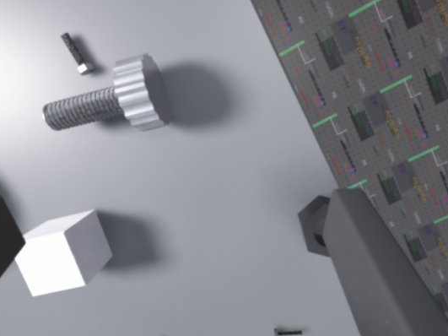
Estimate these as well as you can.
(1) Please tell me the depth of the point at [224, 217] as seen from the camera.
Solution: Approx. 19.6cm
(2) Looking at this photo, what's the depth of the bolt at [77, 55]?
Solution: Approx. 17.5cm
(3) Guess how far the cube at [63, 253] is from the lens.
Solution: Approx. 17.2cm
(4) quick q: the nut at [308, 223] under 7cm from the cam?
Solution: No
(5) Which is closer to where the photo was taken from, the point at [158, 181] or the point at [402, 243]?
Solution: The point at [158, 181]
